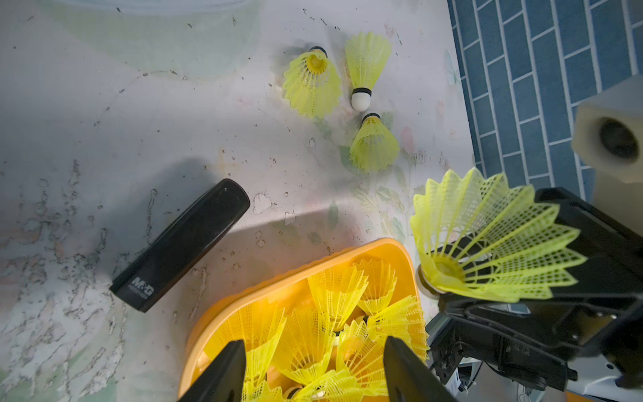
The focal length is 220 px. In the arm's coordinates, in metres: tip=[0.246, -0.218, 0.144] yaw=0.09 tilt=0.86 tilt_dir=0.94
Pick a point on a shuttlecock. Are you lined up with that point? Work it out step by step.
Shuttlecock: pixel (367, 48)
Where the gripper would land, going straight down: (223, 292)
Gap right in the image ~ 0.151 m
Gap up in the image ~ 0.274 m
Image right, in the arm's axes = (cos(yaw), sin(yaw)) = (cos(0.09), sin(0.09)) = (0.996, 0.090)
Image up, in the arm's axes = (-sin(yaw), cos(yaw)) = (-0.090, 0.996)
Move = gap right * image right + gap up * image up = 0.151 * (0.996, 0.090) + 0.274 * (-0.090, 0.996) = (0.126, 0.286) m
Target = tip + move = (0.246, -0.218) + (0.126, 0.286) = (0.372, 0.068) m
Distance to move = sqrt(0.126**2 + 0.286**2) = 0.313 m
Lined up (within 0.02 m)? 0.313 >= 0.02, so no
